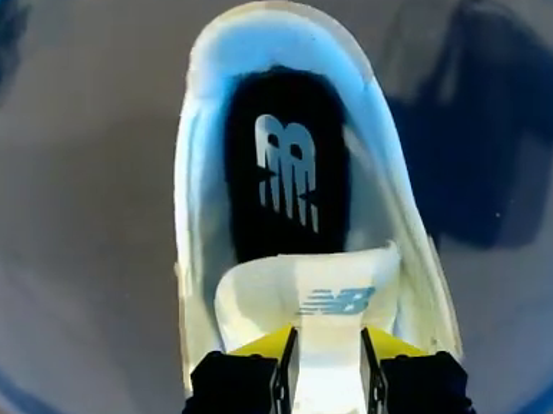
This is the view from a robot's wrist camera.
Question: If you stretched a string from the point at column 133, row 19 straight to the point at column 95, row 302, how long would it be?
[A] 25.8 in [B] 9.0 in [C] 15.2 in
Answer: [B] 9.0 in

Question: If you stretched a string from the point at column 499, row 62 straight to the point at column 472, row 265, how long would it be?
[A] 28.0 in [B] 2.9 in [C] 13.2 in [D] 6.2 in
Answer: [D] 6.2 in

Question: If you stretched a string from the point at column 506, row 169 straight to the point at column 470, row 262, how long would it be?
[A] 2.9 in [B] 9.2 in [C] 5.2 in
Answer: [A] 2.9 in

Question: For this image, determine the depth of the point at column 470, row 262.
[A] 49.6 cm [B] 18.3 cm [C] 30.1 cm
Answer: [B] 18.3 cm

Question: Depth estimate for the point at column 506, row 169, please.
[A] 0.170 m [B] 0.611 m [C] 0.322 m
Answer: [A] 0.170 m

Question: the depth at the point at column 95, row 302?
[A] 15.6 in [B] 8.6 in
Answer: [B] 8.6 in

